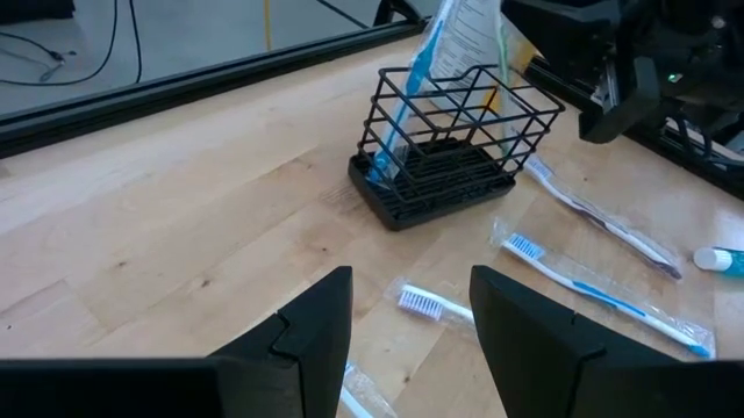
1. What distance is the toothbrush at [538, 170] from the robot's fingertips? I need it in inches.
13.9
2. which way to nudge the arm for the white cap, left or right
right
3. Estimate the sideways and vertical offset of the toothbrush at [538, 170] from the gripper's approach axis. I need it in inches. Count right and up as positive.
6.6, -1.6
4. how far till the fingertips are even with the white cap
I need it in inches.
9.5
